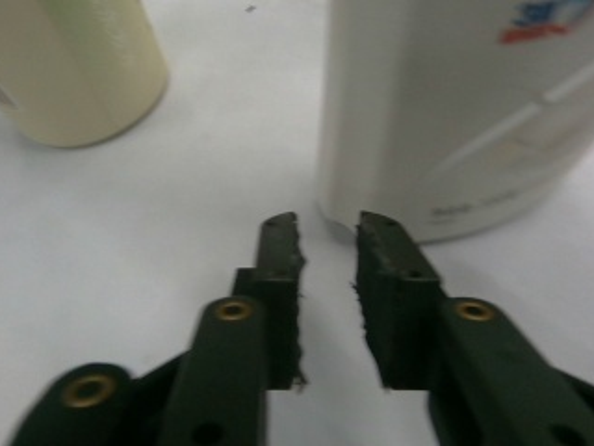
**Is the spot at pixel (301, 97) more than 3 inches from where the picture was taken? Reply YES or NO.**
YES.

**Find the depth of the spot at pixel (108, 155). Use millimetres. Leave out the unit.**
183

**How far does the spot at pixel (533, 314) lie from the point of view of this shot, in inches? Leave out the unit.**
5.3

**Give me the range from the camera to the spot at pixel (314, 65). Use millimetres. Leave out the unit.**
203

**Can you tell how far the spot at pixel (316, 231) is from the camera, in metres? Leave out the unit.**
0.156

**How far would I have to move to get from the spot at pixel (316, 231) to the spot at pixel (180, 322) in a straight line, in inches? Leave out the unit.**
2.3

